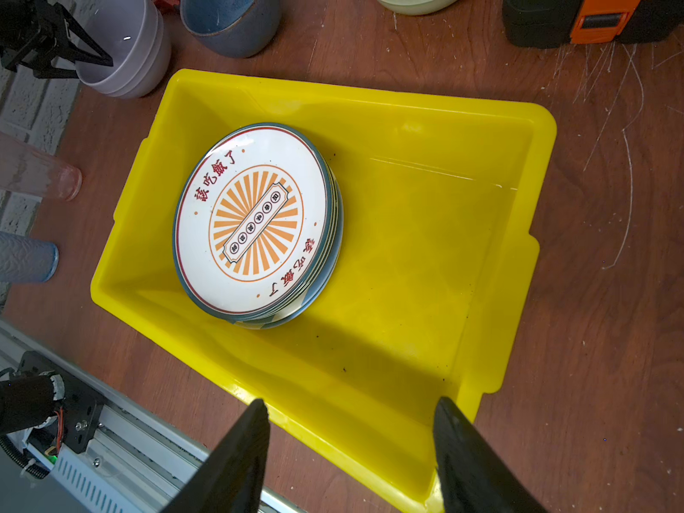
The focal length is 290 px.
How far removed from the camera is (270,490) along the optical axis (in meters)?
0.30

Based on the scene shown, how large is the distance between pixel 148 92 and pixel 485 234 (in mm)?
570

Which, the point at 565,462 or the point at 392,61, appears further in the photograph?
the point at 392,61

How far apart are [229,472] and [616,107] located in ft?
1.18

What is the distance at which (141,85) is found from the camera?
0.45m

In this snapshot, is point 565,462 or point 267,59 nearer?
point 565,462

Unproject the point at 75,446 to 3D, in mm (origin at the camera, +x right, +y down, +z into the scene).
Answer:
(-359, 240, 402)

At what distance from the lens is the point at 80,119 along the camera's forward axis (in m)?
0.56

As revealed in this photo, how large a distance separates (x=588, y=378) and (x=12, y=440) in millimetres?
770

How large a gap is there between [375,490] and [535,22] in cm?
35.9

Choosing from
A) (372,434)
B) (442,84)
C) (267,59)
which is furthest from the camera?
(267,59)

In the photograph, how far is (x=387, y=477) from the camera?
0.17m

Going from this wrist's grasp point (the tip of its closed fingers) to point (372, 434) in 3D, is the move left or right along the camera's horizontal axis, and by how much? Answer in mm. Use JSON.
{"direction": "right", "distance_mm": 21}

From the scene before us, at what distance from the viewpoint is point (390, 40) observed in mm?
336

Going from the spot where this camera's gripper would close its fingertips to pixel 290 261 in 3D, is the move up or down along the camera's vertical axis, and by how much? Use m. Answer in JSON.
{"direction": "up", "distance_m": 0.044}

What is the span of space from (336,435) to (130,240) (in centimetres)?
28.0

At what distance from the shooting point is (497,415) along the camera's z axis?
0.788 feet

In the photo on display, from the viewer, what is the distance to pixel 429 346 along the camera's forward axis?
263 millimetres

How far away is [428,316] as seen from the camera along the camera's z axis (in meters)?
0.27

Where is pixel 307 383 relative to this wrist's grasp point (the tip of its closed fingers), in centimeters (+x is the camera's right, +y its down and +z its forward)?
(-3.2, 5.6, 16.1)

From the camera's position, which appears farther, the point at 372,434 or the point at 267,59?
the point at 267,59

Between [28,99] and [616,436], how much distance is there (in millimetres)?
990

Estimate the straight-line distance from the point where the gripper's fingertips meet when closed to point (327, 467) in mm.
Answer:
239

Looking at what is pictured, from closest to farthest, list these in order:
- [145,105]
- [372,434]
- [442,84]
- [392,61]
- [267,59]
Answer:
1. [372,434]
2. [442,84]
3. [392,61]
4. [267,59]
5. [145,105]

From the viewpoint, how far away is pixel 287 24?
40.3cm

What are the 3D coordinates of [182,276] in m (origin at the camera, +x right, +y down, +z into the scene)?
(-0.172, 0.020, 0.317)

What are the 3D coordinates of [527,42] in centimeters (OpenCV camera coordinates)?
(17.6, -18.9, 26.2)
